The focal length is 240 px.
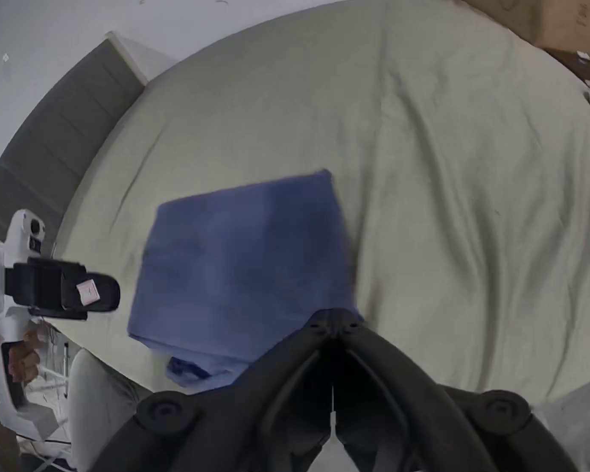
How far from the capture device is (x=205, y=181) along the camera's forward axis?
1.099ft

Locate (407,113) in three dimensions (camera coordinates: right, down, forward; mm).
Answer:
(140, -153, 255)

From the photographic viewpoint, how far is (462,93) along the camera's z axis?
0.788 ft

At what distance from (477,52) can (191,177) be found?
55.9 cm

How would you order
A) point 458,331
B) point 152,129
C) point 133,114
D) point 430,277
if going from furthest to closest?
point 133,114, point 152,129, point 430,277, point 458,331

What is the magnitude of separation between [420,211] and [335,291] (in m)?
0.108

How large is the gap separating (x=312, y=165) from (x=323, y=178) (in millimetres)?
30

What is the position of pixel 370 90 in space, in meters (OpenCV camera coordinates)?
(0.106, -0.213, 0.299)

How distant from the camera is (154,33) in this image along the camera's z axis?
0.742 metres

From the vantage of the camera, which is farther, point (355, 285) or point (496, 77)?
point (496, 77)

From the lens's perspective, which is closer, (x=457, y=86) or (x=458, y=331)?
(x=458, y=331)

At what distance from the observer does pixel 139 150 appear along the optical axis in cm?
50.0

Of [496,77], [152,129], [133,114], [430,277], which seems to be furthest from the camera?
[133,114]

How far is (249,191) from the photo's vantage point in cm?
28.1

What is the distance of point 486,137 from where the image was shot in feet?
0.670

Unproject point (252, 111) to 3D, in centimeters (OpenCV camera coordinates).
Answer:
(-7.7, -20.9, 37.4)

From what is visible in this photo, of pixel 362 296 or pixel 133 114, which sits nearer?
pixel 362 296

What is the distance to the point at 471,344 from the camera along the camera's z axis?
14.5 cm

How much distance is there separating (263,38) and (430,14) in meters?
0.499

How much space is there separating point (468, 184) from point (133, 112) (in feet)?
3.564

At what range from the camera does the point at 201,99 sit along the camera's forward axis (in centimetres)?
49.0

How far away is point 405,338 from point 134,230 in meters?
0.416

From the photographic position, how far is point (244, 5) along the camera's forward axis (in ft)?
2.210
